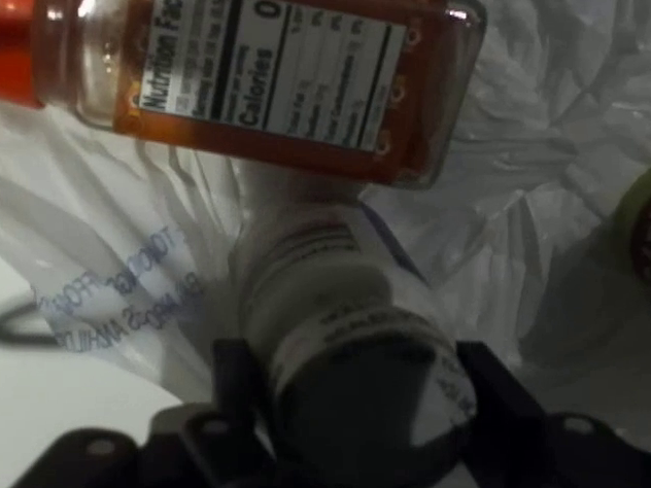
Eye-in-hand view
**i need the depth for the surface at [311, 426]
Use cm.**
Estimated at 14.0 cm.

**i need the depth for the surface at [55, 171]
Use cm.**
Estimated at 19.8 cm.

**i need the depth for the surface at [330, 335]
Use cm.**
Estimated at 14.2 cm.

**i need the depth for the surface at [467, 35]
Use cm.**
Estimated at 16.4 cm.

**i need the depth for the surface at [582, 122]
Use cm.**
Estimated at 21.5 cm.

